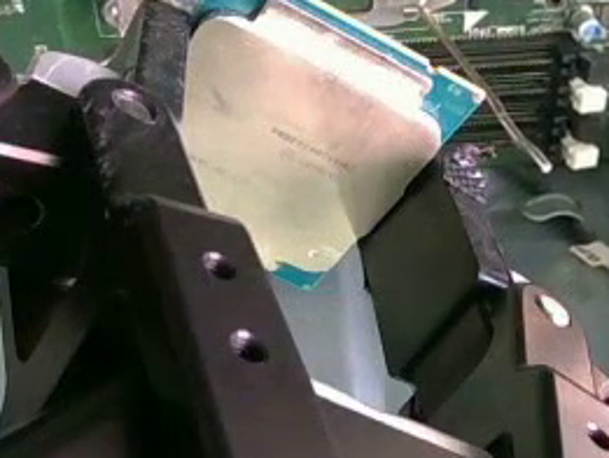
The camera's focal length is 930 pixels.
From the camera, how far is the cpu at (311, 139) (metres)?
0.143

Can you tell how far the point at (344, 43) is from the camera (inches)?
5.4

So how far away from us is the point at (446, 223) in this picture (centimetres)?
13.7

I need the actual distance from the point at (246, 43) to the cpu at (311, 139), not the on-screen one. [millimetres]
19

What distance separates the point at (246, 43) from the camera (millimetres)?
134

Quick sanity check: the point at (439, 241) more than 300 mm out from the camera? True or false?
false

